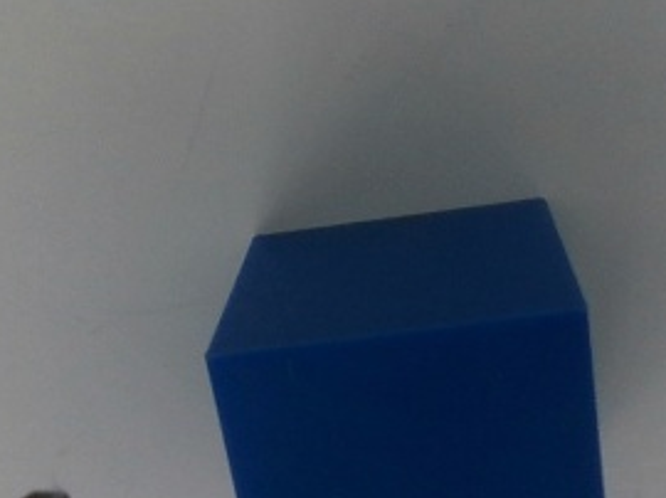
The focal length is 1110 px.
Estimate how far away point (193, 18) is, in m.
0.175
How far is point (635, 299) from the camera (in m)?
0.189
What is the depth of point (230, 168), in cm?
18.3
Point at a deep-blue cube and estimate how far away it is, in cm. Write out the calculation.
Pixel: (403, 351)
Edge pixels: (226, 451), (592, 413)
Size in pixels = √((592 - 226)² + (451 - 413)²) = 368 px
Physical size ≈ 4.7 cm
Distance from the camera = focal length · physical size / size in pixels = 1110 · 4.7 / 368 = 14.2 cm
